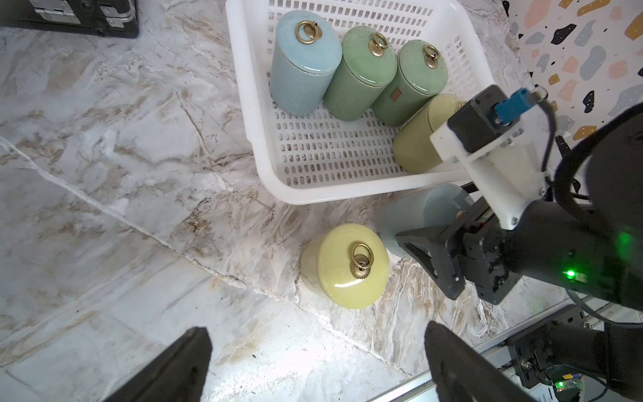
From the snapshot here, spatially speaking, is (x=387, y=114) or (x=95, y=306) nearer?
(x=95, y=306)

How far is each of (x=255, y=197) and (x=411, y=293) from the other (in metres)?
0.259

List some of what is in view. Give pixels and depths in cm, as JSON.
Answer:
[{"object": "upright blue canister", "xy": [411, 215], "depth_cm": 24.9}]

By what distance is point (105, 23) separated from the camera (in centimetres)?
26.3

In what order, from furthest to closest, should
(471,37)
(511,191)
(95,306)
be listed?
(471,37) > (95,306) > (511,191)

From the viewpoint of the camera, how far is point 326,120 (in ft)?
1.141

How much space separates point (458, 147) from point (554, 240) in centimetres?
8.3

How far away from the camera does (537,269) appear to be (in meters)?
0.156

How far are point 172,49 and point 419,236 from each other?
378mm

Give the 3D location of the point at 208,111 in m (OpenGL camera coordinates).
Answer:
(-0.146, 0.121, -0.299)

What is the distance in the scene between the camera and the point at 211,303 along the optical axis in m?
0.255

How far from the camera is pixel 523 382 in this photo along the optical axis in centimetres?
35.1

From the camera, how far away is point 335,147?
13.47 inches

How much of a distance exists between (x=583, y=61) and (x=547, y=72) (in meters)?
0.061

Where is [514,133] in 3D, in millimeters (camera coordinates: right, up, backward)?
(139, 50, -160)

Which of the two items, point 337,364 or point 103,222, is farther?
point 337,364

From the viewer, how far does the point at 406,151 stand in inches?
13.45

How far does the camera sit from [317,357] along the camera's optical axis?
0.276 m
